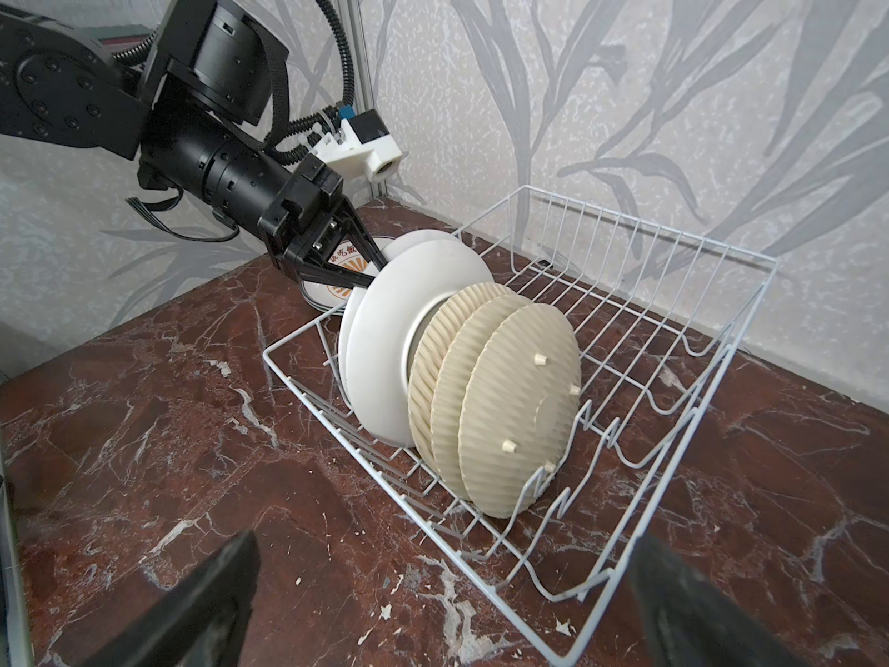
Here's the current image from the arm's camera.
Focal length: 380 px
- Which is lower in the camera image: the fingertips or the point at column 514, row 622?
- The point at column 514, row 622
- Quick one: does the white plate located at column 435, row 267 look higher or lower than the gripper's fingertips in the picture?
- Higher
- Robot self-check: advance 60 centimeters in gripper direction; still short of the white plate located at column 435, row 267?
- No
